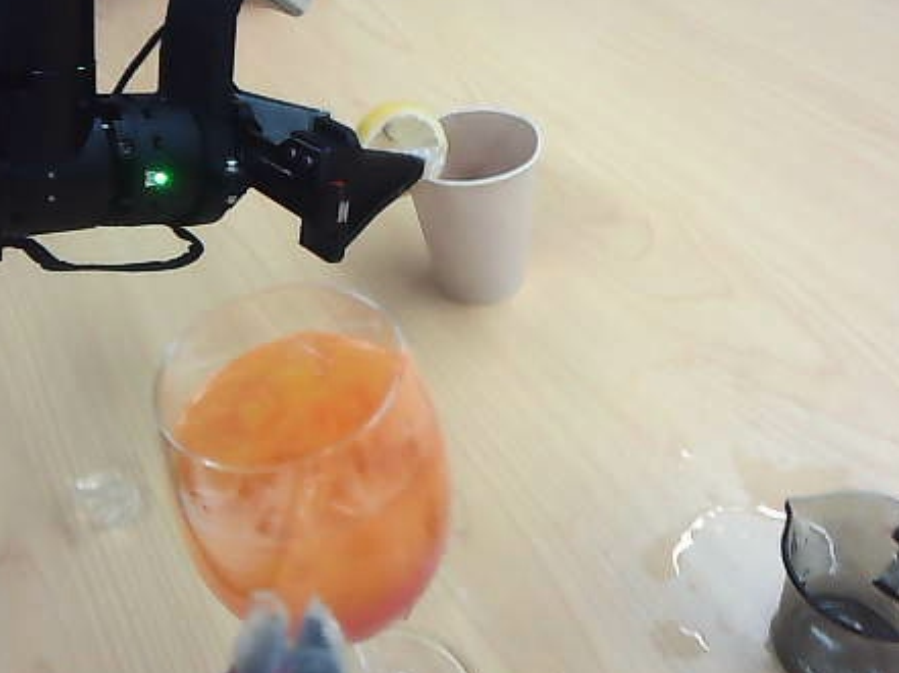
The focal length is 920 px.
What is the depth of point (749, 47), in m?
0.706
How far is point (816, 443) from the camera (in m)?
0.428
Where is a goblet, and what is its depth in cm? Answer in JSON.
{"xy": [306, 482], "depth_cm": 22.0}
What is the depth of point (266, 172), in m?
0.392
